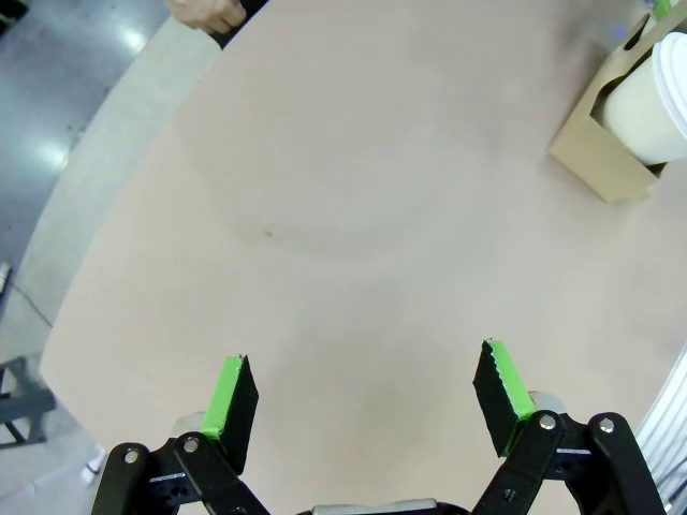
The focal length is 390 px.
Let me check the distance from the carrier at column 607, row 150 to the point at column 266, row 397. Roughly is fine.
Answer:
Close to 15 in.
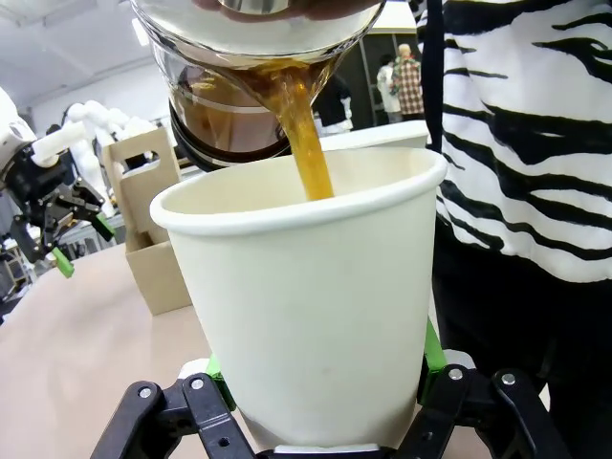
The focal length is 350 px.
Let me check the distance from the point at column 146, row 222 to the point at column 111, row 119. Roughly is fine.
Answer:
Close to 85 in.
